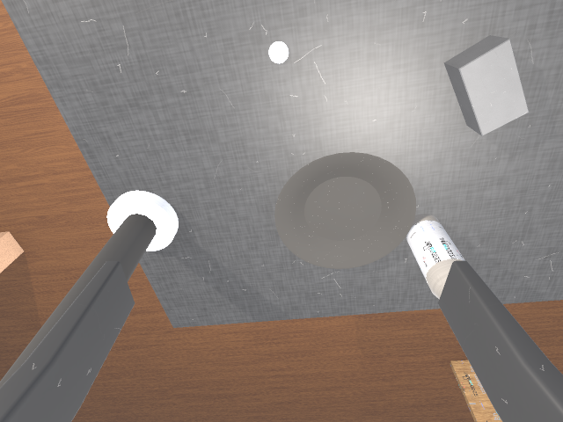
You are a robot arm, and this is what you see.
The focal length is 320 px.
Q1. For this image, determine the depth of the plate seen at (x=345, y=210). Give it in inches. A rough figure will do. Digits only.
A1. 17

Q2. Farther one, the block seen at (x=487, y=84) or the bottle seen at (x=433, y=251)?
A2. bottle

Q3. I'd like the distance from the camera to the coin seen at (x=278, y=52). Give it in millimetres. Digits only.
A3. 322

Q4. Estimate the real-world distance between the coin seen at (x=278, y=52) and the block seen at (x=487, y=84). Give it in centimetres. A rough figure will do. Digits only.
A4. 20

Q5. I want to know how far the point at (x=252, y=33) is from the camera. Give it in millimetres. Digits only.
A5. 316

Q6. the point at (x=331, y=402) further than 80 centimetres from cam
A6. Yes

